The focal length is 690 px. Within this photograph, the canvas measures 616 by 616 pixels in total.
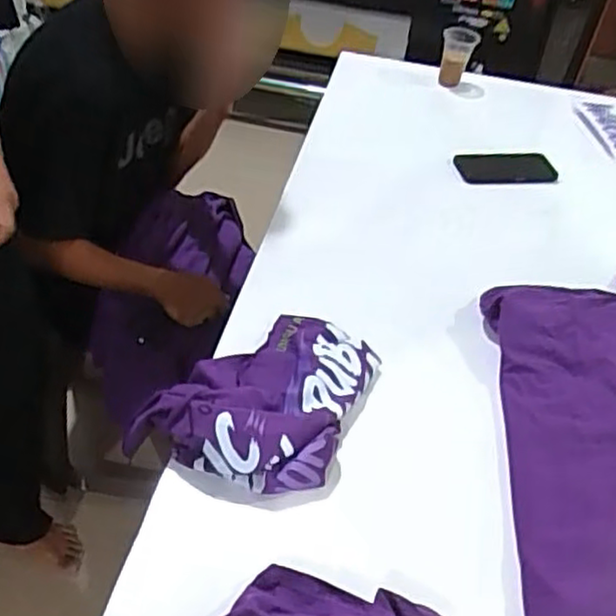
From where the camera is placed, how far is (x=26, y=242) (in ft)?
3.784

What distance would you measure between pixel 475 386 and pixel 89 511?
39.37 inches

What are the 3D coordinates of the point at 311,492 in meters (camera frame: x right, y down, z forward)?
(0.003, 0.196, 0.712)

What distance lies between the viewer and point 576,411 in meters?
0.799

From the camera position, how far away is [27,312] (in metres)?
1.339

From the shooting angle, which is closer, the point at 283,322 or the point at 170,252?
the point at 283,322

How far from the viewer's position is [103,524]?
58.14 inches

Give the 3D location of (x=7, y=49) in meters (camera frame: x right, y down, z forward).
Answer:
(-0.912, -0.765, 2.153)

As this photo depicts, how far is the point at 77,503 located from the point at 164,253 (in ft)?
1.969

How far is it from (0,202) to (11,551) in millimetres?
933

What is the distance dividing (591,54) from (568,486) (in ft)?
7.239

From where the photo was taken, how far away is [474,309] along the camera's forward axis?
937 millimetres

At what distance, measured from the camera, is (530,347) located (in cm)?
84.9

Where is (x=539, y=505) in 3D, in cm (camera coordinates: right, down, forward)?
(23.8, 20.9, 71.9)

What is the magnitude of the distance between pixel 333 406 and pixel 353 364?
68 mm

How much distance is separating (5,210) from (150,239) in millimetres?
558

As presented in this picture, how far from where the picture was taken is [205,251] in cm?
135.3

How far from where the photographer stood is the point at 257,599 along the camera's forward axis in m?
0.584

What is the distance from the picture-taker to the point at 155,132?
1.249 metres
